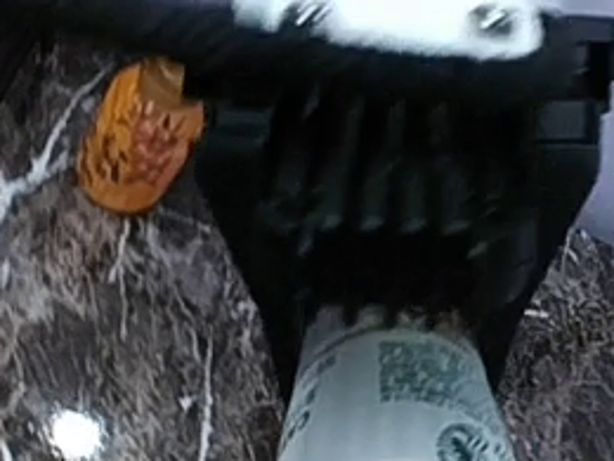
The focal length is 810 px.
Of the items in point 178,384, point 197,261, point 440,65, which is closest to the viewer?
point 440,65

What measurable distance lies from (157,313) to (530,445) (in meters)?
0.30

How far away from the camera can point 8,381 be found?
1.368ft

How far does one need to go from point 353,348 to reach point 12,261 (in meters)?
0.34

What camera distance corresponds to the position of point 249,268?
0.18 metres

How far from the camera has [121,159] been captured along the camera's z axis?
0.47m

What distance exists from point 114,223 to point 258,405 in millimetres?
145

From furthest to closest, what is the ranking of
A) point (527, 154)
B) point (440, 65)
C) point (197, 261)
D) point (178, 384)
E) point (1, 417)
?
point (197, 261), point (178, 384), point (1, 417), point (527, 154), point (440, 65)

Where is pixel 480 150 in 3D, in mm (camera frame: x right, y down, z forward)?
(36, -17, 166)

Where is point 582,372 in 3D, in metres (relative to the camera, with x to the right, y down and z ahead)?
(0.234, 0.124, 0.661)

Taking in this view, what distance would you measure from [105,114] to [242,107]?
1.062ft

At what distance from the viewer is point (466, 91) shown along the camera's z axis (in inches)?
3.94

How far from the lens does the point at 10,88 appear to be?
519 millimetres

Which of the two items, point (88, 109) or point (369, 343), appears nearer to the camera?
point (369, 343)

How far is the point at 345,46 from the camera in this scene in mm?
104

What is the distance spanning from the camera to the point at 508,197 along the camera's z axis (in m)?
0.17

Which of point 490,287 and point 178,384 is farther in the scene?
point 178,384

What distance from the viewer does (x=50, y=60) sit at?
1.802 feet

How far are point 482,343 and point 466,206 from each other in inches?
1.58

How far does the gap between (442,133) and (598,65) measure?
0.122 ft

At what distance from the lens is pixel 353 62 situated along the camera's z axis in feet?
0.34

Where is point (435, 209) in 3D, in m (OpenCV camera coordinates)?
(0.026, -0.004, 0.162)

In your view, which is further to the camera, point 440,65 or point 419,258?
point 419,258
